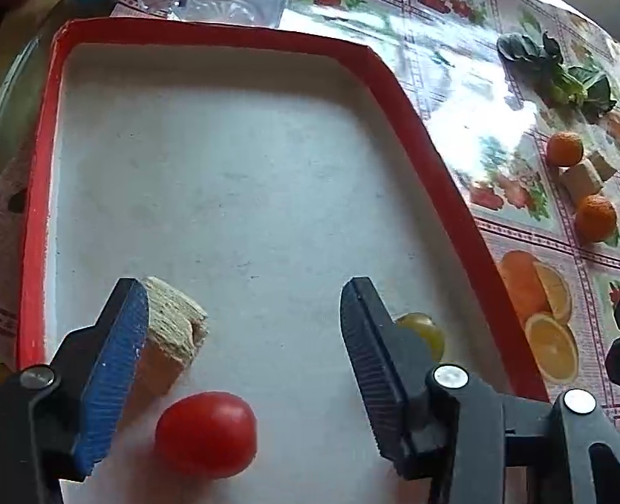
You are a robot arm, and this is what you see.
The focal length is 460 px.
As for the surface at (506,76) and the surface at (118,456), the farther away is the surface at (506,76).
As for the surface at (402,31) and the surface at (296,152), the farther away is the surface at (402,31).
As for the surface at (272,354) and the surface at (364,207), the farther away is the surface at (364,207).
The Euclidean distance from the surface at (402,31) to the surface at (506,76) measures 12.4 centimetres.
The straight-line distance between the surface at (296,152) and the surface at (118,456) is 18.0 centimetres.
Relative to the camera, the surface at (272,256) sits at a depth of 21.4 centimetres.
